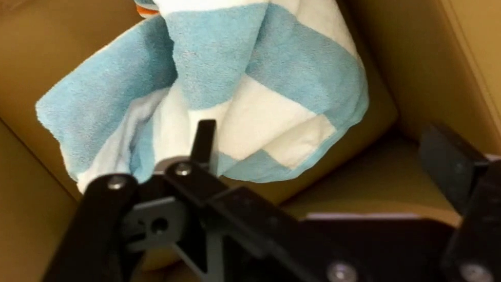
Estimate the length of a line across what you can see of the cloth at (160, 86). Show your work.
True size ≈ 38.9 cm
Opposite edges: (39, 122), (350, 32)
Size in pixels = √((350 - 39)² + (122 - 32)²) = 324 px
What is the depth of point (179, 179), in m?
0.111
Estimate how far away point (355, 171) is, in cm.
66.8
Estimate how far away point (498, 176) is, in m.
0.112
